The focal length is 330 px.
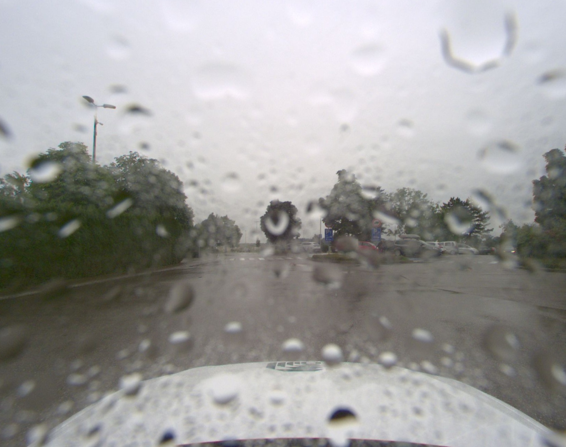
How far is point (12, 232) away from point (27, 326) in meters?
3.07

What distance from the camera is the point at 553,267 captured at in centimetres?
1444

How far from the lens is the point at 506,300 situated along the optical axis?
766 centimetres

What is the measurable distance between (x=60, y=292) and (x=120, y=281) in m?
3.55

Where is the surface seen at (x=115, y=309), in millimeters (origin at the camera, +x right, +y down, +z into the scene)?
(-7811, 3949, 15603)

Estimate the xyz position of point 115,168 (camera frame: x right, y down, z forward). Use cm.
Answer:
(-1376, -443, 2789)

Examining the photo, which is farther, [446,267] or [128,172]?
[128,172]

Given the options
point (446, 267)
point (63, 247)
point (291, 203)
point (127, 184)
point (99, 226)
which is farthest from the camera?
point (291, 203)

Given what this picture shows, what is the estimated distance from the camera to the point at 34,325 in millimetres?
11347

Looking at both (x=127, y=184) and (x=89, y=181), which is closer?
(x=89, y=181)

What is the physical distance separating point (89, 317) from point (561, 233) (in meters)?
23.8

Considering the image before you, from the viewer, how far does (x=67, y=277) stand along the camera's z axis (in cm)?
1306

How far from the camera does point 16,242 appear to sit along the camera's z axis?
1099cm

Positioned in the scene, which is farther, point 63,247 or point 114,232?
point 114,232

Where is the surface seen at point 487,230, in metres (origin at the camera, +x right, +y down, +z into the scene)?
(42.26, 1.49, 68.24)

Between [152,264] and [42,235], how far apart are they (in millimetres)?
7297

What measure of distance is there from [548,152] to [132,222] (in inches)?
814

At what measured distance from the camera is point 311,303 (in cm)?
789

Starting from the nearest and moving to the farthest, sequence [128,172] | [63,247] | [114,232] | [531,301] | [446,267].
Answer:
[531,301] < [63,247] < [114,232] < [446,267] < [128,172]

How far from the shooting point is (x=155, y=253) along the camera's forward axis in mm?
19323

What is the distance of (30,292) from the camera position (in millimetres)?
10035

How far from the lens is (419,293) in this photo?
900cm

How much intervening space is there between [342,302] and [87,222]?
11.7 meters
